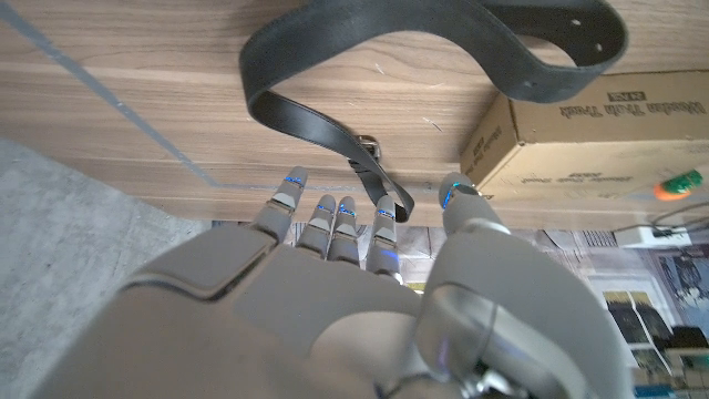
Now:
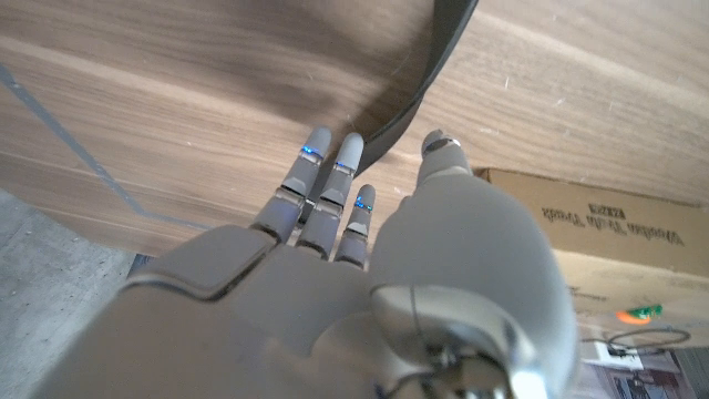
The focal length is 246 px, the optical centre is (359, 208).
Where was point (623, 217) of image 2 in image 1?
[643, 99]
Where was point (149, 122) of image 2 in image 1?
[216, 109]
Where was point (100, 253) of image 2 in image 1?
[186, 225]
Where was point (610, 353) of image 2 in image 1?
[655, 234]
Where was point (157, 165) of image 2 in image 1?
[225, 143]
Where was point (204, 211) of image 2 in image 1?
[263, 173]
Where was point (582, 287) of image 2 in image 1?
[603, 172]
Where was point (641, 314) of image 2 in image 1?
[680, 189]
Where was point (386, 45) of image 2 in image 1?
out of view
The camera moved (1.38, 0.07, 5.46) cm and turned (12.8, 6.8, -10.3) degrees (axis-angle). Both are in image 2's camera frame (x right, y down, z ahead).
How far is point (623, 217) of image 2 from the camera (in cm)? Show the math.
Match in image 1: (643, 99)
Lens distortion: small, but non-square pixels can throw off triangulation
Estimated depth ~ 20.7 cm
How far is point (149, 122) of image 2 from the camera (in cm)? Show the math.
Match in image 1: (216, 109)
Lens distortion: small, but non-square pixels can throw off triangulation
Estimated depth ~ 23.1 cm
